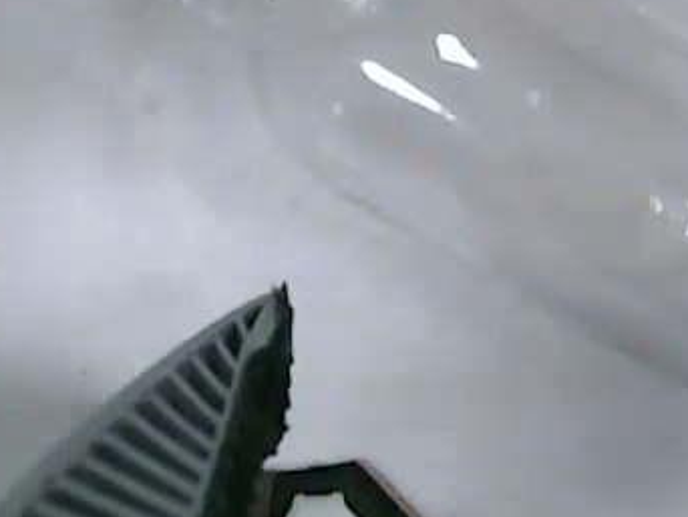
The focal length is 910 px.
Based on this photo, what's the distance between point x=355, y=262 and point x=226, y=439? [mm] about 73 millimetres
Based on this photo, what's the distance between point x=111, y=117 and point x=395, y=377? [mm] about 76 millimetres
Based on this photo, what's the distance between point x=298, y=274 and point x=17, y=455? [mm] about 73 millimetres
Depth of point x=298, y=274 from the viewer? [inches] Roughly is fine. about 7 inches
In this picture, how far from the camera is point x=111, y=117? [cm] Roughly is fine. about 16 centimetres
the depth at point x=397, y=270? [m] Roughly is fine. about 0.17 metres
